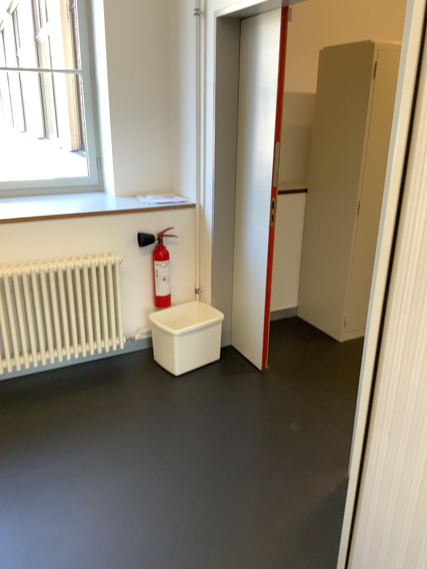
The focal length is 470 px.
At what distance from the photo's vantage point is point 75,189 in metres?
3.37

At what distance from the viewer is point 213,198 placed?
114 inches

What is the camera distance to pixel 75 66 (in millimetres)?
3205

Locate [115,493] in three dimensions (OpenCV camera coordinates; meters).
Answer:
(-0.41, 0.90, 1.99)

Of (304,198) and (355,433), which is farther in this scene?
(304,198)

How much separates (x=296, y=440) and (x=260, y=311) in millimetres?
843

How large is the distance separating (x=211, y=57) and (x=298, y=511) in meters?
2.31

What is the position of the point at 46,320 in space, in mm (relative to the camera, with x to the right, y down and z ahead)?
(-950, 239, 2715)

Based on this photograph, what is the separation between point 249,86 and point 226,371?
1667mm

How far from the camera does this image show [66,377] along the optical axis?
9.34ft

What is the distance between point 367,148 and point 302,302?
125 cm

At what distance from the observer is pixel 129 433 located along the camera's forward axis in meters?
2.36

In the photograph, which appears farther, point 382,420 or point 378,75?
point 378,75

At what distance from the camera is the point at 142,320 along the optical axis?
3029 mm

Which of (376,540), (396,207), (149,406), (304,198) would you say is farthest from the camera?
(304,198)

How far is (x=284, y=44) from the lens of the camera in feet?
10.9

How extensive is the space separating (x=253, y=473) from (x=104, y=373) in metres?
1.20

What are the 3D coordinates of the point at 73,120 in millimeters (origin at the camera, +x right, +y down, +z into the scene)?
(-970, -1103, 3305)

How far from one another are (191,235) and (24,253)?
3.40ft

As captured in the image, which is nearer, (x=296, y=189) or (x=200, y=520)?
(x=200, y=520)

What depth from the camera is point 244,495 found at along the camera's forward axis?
6.52 feet

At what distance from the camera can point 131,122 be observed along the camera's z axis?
10.4 feet

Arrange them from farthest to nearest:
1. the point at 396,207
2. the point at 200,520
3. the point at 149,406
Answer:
the point at 149,406 → the point at 200,520 → the point at 396,207
